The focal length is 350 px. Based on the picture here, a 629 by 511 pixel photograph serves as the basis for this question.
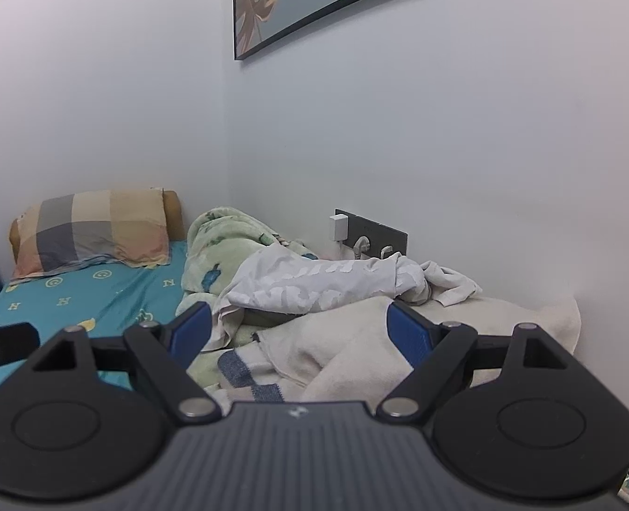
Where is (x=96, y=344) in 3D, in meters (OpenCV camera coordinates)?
(-0.059, 0.026, 0.080)

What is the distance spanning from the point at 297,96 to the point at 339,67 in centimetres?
21.6

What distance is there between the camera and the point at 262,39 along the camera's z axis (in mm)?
981

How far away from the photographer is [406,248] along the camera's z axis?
2.185ft

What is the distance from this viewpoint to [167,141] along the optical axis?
4.750ft

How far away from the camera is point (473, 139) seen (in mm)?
480

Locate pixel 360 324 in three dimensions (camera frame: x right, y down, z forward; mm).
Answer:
(51, 76, 377)

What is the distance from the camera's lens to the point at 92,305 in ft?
2.86

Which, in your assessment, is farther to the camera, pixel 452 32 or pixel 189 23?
pixel 189 23

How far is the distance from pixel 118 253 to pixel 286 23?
1019mm

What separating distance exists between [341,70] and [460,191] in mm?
412

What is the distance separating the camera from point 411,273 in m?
0.41

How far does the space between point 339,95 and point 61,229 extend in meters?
1.16

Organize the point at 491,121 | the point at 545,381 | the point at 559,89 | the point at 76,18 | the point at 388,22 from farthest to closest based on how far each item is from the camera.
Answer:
the point at 76,18
the point at 388,22
the point at 491,121
the point at 559,89
the point at 545,381

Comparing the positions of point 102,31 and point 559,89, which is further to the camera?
point 102,31

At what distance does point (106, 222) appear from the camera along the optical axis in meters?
1.22

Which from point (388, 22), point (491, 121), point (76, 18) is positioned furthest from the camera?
point (76, 18)

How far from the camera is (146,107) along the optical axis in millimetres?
1352

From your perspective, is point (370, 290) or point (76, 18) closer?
point (370, 290)

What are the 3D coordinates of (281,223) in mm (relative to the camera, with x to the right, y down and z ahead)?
(-113, -108, 1168)

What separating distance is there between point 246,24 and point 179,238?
37.89 inches

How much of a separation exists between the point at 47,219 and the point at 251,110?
948mm

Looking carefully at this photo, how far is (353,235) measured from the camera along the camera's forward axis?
0.81 meters
